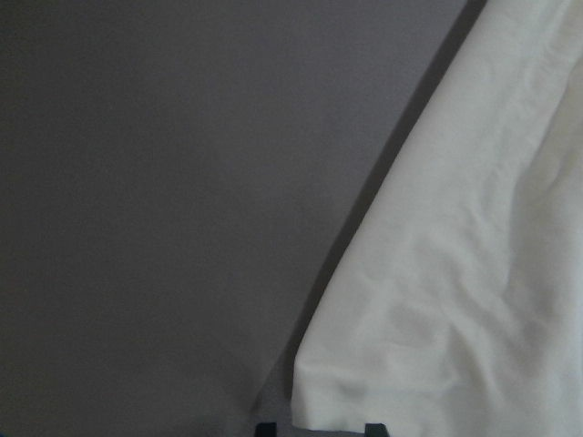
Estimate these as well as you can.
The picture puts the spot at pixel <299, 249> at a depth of 17.0 centimeters.
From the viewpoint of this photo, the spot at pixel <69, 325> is 14.9 centimeters away.
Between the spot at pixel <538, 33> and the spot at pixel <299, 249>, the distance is 15.2 centimeters.
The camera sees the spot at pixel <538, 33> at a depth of 19.7 centimeters.
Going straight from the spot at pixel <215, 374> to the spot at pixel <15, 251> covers 8.3 centimeters.
